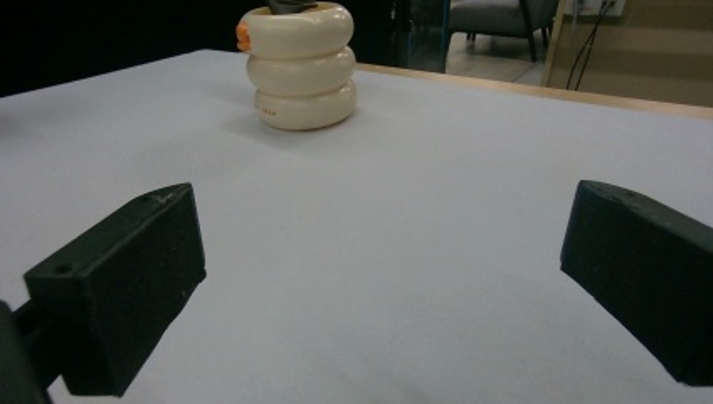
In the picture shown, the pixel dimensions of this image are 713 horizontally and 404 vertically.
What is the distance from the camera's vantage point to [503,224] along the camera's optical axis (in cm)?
21.6

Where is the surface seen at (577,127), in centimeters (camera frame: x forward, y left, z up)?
(32.1, -19.6, 6.6)

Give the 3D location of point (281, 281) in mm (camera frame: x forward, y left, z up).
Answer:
(189, 38, -41)

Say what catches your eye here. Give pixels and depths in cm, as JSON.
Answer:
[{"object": "holder", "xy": [300, 64], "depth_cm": 30.9}]

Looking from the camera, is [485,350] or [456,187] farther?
[456,187]

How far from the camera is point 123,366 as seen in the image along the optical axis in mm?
63

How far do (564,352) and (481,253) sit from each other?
6.2 cm

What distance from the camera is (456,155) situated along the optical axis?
29.0 cm

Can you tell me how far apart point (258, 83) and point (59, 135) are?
0.22 meters

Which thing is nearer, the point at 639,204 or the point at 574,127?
the point at 639,204

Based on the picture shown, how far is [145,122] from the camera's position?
39.1 centimetres

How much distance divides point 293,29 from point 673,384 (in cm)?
30.6

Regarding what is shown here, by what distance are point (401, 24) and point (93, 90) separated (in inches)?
52.75

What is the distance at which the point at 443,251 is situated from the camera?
0.656 ft

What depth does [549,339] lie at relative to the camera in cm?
15.2

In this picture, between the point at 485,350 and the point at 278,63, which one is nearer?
the point at 485,350

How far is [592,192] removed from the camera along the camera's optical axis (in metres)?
0.08

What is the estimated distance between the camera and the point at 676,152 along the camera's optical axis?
0.27 meters
